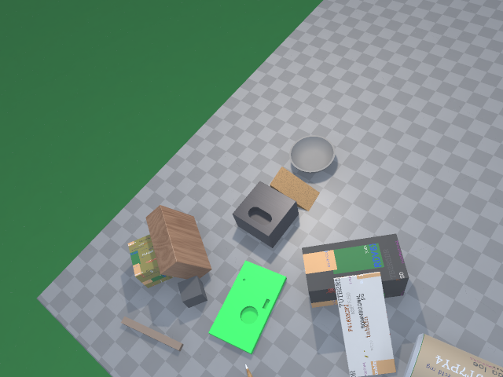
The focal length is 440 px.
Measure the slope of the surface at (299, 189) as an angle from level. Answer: 28 deg
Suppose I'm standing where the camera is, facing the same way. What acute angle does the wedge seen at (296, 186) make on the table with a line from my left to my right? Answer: 32 deg
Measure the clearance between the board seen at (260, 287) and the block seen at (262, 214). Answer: 3.8 centimeters
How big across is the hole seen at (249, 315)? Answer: 2.7 centimeters
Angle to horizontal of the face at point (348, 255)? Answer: 0 deg
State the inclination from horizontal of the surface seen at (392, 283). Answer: 89 deg
